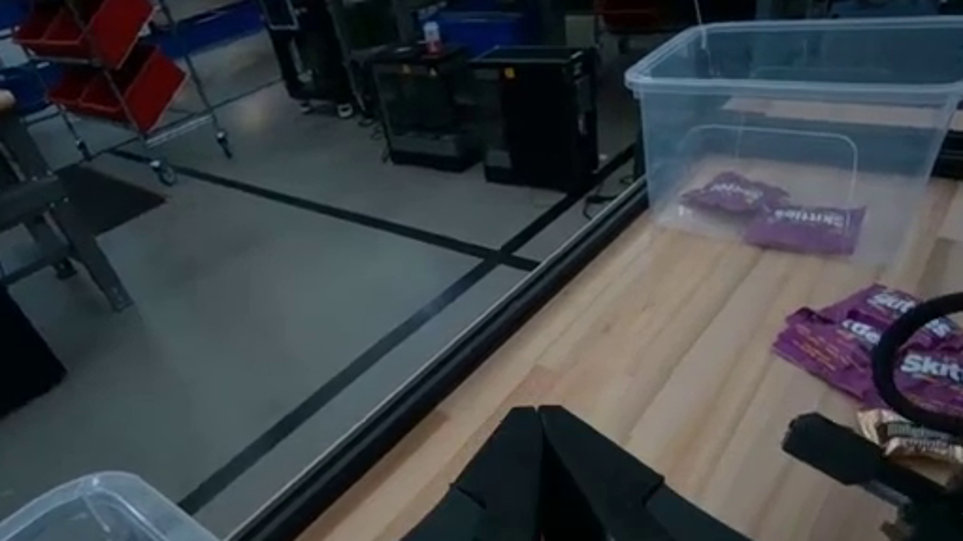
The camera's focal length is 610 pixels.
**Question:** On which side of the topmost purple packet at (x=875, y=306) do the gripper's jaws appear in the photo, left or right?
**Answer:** left

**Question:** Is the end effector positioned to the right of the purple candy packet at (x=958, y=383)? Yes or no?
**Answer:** no

